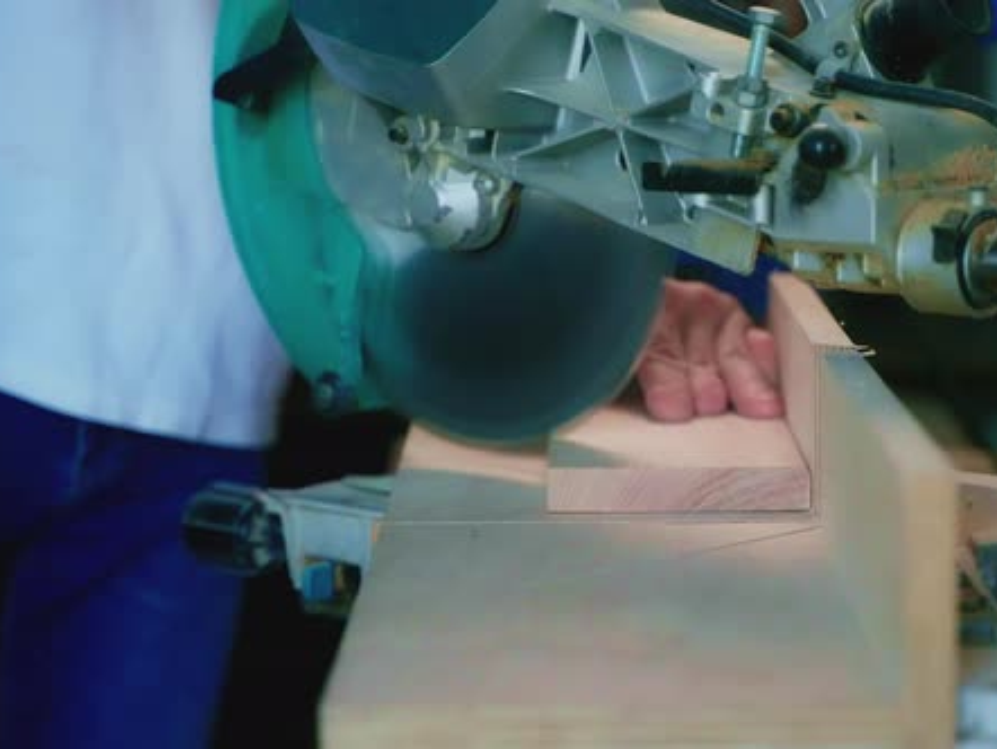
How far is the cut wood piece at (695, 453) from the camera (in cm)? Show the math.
Endpoints: (547, 461), (805, 461)
Physical size ≈ 11.8 cm
Size in the image = 805 - 547 = 258 px
Focal length ≈ 2970 px
Distance = focal length × physical size / size in the image = 2970 × 11.8 / 258 = 135.8 cm
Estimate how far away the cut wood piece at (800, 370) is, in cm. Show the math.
Endpoints: (776, 272), (814, 490)
Physical size ≈ 10.9 cm
Size in the image = √((814 - 776)² + (490 - 272)²) = 221 px
Distance = focal length × physical size / size in the image = 2970 × 10.9 / 221 = 146.5 cm
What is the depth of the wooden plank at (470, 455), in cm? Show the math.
Endpoints: (401, 448), (546, 462)
Physical size ≈ 7.2 cm
Size in the image = √((546 - 401)² + (462 - 448)²) = 146 px
Distance = focal length × physical size / size in the image = 2970 × 7.2 / 146 = 146.5 cm
